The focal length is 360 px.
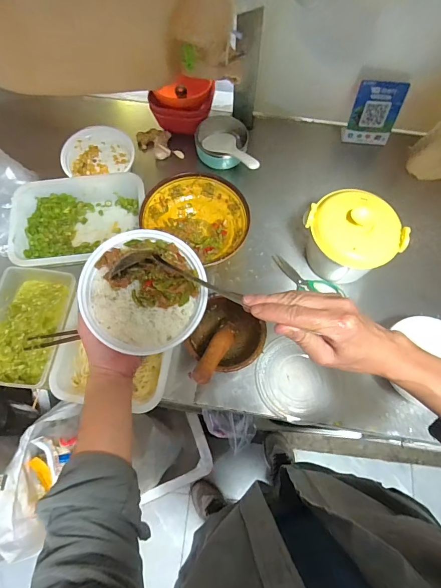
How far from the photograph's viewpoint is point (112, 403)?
46.6 cm

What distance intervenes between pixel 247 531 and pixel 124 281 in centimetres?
32.3

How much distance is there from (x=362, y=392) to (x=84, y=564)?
1.824 ft

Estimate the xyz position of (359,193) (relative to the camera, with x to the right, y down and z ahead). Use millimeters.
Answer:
(275, -200, 719)

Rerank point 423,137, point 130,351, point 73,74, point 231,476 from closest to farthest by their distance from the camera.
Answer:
point 130,351, point 423,137, point 73,74, point 231,476

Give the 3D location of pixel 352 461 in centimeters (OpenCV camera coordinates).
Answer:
(49.7, 62.9, 136.9)

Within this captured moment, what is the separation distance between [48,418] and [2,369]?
0.18 meters

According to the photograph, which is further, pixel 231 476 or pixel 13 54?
pixel 231 476

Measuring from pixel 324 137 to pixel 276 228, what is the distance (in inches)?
14.36

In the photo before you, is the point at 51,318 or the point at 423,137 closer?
the point at 51,318

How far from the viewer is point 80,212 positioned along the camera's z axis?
85.2 centimetres

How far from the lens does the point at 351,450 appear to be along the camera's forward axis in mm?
1369

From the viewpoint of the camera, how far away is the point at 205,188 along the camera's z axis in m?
0.81

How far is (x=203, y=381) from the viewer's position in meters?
0.58

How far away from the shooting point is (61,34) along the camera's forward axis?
86.5 centimetres

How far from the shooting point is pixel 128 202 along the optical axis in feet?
2.80

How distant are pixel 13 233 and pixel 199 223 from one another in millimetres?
397

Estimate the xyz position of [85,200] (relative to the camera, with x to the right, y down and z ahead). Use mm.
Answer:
(-322, -224, 869)

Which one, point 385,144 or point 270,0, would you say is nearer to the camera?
point 270,0

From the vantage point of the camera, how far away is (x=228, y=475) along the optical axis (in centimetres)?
129.2

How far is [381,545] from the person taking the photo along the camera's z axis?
26.3 centimetres

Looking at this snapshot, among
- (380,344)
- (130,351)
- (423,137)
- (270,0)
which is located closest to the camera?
(380,344)

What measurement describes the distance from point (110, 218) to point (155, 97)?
11.82 inches
